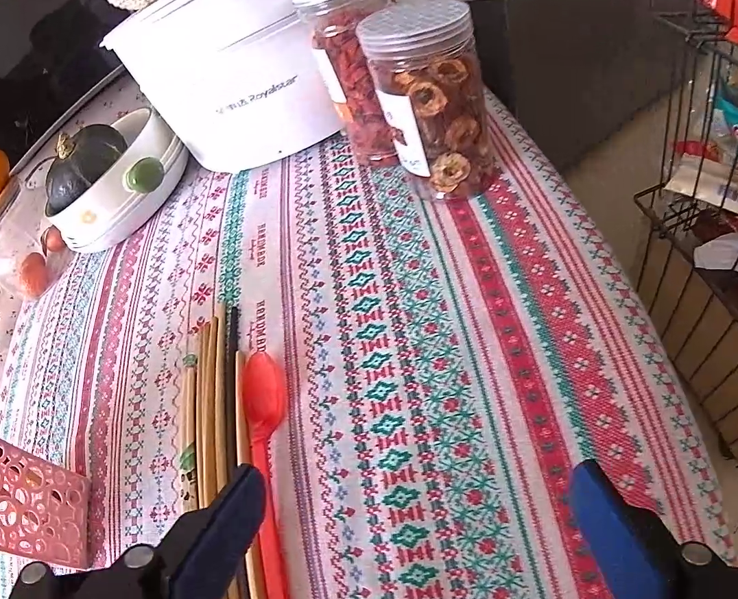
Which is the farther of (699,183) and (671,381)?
(699,183)

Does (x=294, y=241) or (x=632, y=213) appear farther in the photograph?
(x=632, y=213)

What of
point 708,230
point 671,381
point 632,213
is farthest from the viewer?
point 632,213

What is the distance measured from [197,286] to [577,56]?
1.816ft

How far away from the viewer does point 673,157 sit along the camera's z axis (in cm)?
28.7

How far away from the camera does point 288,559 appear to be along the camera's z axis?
16.8cm

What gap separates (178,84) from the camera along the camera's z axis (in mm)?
262

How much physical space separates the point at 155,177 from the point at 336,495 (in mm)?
282

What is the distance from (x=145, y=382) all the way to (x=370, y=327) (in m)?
0.17

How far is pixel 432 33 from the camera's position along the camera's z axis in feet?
0.56

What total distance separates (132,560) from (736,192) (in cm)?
37.6

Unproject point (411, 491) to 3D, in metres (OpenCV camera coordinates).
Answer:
(0.017, 0.083, 0.169)

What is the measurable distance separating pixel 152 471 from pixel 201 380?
2.61 inches

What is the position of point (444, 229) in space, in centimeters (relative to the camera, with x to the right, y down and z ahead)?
(4.4, -4.3, 24.8)

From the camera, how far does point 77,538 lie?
0.655ft

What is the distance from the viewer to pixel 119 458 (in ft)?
0.77

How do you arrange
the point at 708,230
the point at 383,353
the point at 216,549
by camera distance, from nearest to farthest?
the point at 216,549, the point at 383,353, the point at 708,230

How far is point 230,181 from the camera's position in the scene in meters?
0.36

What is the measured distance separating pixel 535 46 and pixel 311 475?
0.51 metres

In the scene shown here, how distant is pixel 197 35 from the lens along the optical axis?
0.23 m

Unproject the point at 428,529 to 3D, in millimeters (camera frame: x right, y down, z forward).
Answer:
(23, 96, 157)

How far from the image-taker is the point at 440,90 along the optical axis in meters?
0.20

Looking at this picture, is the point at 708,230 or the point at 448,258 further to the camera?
the point at 708,230
